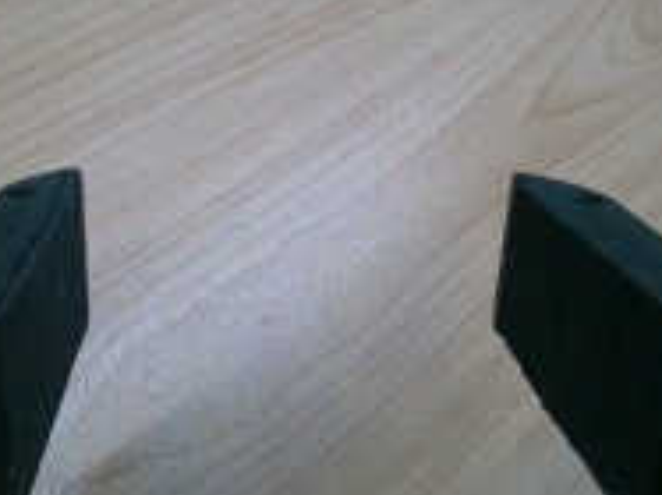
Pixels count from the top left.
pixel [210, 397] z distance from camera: 127 mm
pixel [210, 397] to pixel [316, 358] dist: 20 mm
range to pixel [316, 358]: 135 mm
